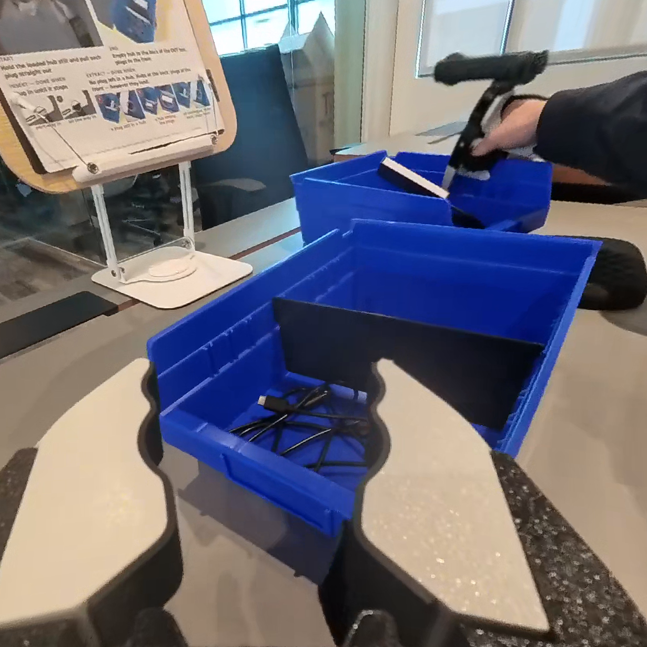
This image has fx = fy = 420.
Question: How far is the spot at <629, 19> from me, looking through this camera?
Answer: approx. 3.591 meters

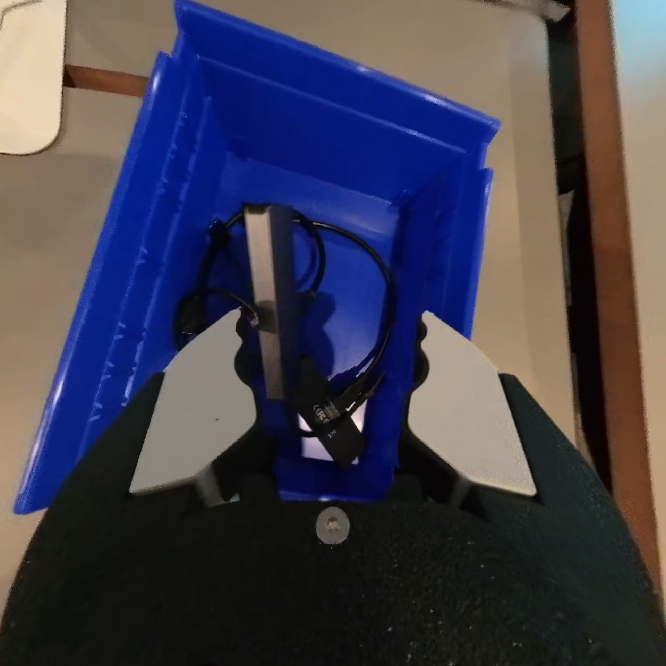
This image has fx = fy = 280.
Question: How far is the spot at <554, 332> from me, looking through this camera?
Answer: approx. 0.308 meters

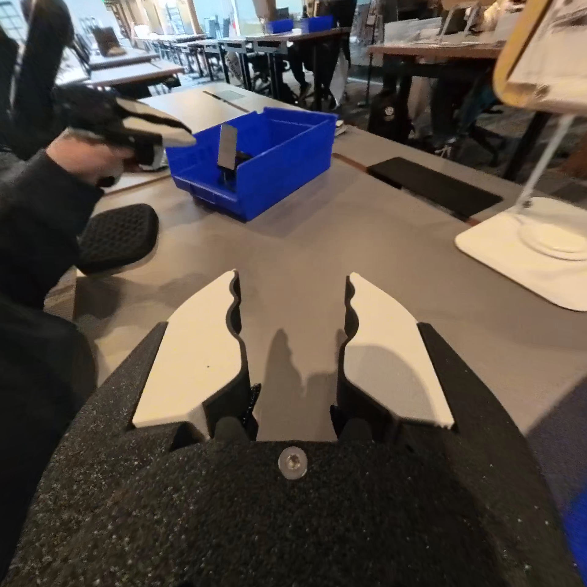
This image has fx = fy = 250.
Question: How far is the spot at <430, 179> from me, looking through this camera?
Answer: approx. 0.500 meters

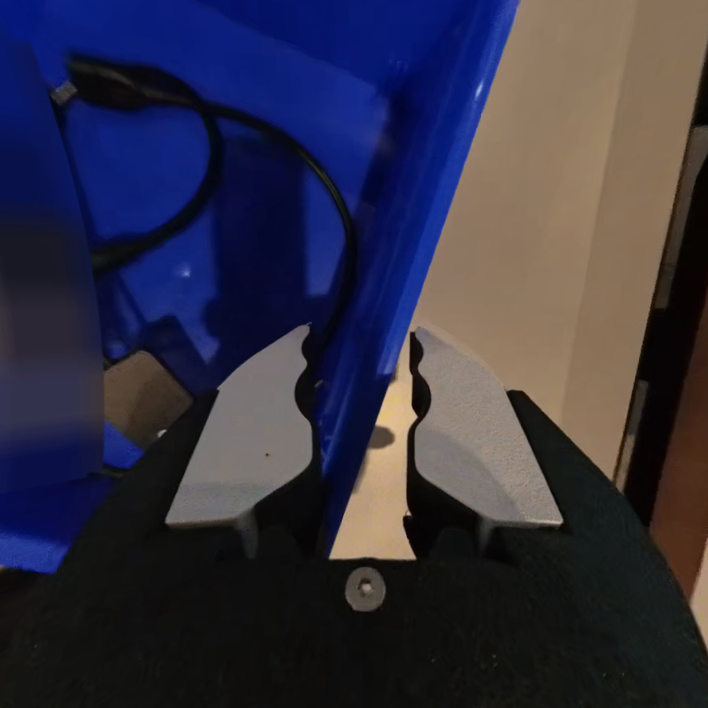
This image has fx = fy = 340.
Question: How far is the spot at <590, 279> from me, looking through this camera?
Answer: approx. 0.217 meters

